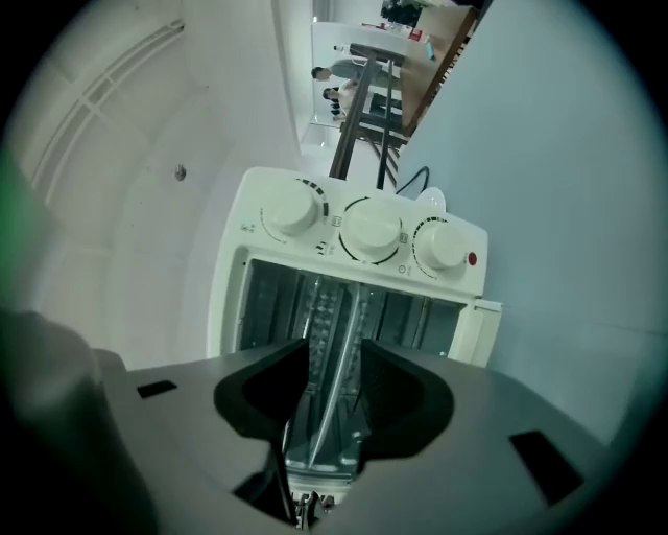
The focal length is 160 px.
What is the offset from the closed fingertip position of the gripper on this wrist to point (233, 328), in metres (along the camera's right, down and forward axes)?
(-0.079, 0.000, 0.008)

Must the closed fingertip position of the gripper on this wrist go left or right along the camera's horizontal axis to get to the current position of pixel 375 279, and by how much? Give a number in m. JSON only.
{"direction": "right", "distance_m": 0.038}

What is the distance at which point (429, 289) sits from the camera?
0.405ft

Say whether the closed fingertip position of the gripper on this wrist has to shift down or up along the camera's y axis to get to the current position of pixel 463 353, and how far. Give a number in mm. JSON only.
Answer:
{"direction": "down", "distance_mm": 36}

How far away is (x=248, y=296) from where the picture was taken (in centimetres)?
12.5

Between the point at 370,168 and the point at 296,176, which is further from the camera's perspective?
the point at 370,168

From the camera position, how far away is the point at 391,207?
0.107m

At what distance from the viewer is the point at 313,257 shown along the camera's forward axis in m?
0.115

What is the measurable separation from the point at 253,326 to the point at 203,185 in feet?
11.414

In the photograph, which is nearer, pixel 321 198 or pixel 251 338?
pixel 321 198

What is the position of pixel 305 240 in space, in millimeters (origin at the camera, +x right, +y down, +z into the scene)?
(-22, -18, 114)

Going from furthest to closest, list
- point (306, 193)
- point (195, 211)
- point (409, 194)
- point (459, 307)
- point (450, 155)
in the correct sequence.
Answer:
point (195, 211)
point (409, 194)
point (450, 155)
point (459, 307)
point (306, 193)

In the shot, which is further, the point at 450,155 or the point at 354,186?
the point at 450,155

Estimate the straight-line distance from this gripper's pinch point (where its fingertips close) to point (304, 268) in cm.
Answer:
5.5

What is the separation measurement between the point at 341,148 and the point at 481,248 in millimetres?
761

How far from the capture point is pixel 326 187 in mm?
116

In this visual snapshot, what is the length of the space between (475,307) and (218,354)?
0.799 feet

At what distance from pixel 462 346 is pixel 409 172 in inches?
18.88

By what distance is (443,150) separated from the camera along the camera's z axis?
0.823 ft

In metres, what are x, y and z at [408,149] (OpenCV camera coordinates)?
(0.257, -0.405, 0.451)

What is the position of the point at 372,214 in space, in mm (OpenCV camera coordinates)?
(26, -36, 107)

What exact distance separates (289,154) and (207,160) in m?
1.674

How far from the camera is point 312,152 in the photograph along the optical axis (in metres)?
3.246

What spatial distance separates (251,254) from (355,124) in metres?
0.948

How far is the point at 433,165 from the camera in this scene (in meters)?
0.287

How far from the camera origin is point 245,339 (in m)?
0.128

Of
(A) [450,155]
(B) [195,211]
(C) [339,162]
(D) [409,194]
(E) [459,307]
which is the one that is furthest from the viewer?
(B) [195,211]
